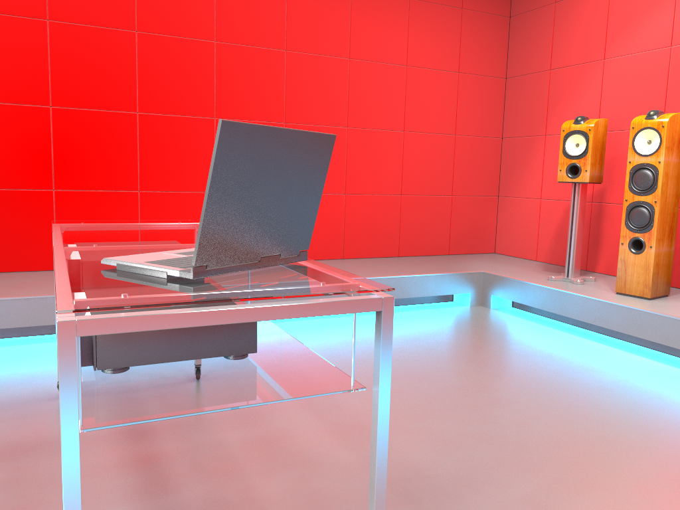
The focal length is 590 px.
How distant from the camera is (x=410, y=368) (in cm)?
278

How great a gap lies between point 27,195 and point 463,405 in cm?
284

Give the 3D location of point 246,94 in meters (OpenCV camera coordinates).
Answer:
(-0.64, -1.10, 4.06)

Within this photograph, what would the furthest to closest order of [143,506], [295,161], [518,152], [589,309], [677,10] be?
[518,152]
[677,10]
[589,309]
[143,506]
[295,161]

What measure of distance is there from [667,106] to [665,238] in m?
0.97

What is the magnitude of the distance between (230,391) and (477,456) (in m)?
1.10

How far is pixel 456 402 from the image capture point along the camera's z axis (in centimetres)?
237

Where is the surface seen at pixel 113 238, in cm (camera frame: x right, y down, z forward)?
(-65, -5, 169)

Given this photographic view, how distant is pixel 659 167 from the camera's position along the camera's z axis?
3206 mm

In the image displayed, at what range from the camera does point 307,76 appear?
4.23 meters

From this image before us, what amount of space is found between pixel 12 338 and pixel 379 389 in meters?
2.68

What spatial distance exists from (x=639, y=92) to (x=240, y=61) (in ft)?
8.77

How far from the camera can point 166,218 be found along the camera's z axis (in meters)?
3.93

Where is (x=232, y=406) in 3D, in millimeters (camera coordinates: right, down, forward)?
(-189, 266, 1038)

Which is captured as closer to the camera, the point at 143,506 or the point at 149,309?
the point at 149,309

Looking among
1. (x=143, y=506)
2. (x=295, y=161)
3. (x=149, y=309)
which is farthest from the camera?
(x=143, y=506)

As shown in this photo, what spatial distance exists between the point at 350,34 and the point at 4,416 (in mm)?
3385

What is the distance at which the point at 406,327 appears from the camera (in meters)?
3.54

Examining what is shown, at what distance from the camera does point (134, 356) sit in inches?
46.5

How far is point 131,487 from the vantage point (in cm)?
166

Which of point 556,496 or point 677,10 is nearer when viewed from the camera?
point 556,496

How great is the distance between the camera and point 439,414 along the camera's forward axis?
2238 mm

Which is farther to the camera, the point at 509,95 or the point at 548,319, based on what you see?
the point at 509,95
